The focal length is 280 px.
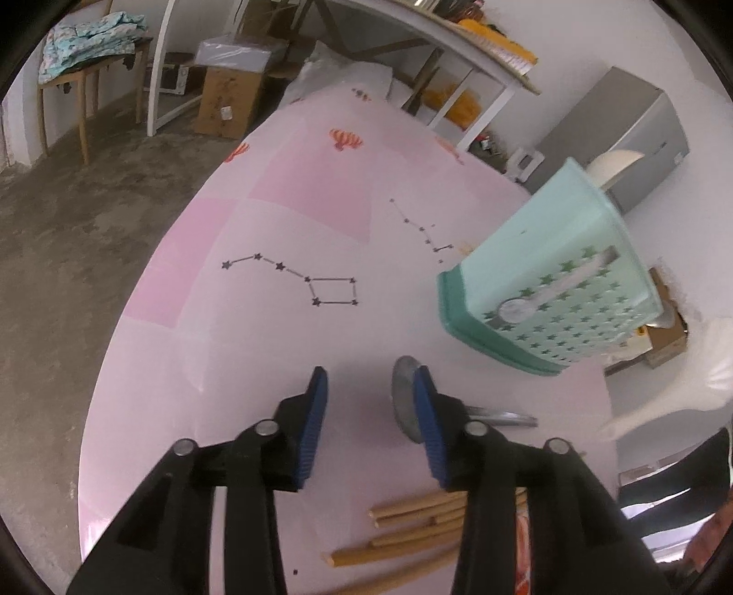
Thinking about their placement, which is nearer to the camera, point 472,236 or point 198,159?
point 472,236

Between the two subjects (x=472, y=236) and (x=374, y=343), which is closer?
(x=374, y=343)

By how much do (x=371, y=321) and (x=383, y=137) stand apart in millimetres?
268

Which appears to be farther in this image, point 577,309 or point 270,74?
point 270,74

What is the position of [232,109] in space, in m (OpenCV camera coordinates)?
(-0.491, -0.723, 0.746)

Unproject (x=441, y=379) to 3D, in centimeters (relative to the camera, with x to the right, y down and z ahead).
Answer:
(4.7, 4.6, 17.0)

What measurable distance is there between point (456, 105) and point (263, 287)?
1.821m

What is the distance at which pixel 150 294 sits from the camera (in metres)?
0.111

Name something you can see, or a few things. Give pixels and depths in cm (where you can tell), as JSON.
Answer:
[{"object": "table", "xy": [256, 347], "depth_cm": 12.3}, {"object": "metal spoon", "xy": [406, 397]}]

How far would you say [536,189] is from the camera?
4.947 ft

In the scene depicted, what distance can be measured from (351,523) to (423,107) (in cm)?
164.4

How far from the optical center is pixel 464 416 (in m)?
0.084

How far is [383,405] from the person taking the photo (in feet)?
0.463

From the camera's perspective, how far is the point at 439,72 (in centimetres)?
128.8

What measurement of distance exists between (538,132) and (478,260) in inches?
84.06

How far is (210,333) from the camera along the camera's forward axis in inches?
4.53

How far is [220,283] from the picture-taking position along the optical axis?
0.128m

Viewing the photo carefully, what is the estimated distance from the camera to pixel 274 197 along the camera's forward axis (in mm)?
173
